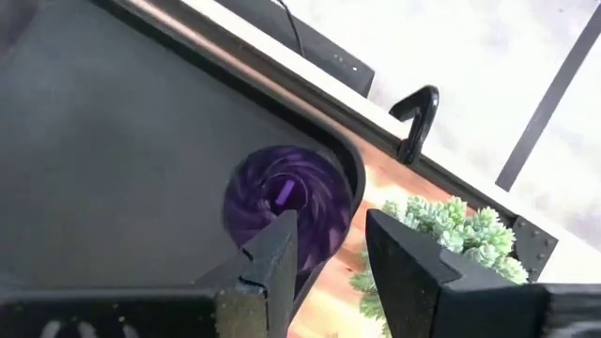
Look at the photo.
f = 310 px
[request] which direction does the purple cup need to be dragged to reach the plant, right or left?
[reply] right
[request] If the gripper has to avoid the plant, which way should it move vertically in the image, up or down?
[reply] up
